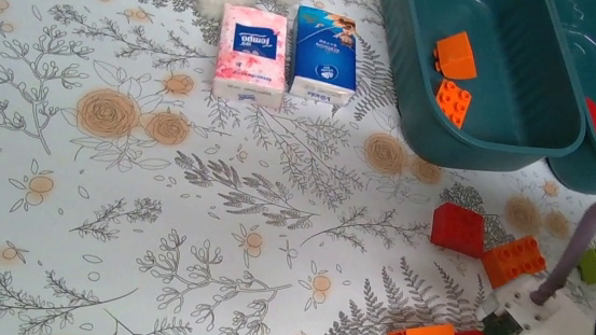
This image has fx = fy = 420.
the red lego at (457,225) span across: 4.4cm.
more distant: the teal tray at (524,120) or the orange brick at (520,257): The teal tray.
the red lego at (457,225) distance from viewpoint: 34.3cm.
